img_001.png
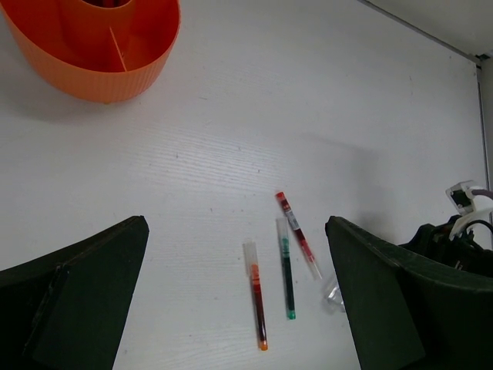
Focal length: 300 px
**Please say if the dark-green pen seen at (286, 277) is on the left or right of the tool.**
right

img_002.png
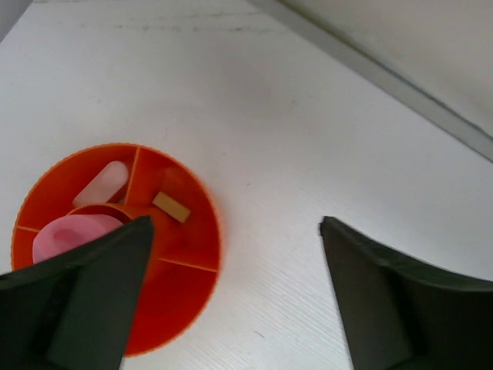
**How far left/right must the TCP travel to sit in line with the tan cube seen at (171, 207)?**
5.7 cm left

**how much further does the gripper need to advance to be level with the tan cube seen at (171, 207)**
6.4 cm

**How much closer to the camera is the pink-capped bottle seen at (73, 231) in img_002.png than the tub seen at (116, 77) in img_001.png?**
11.5 cm

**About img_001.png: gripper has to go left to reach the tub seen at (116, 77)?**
yep

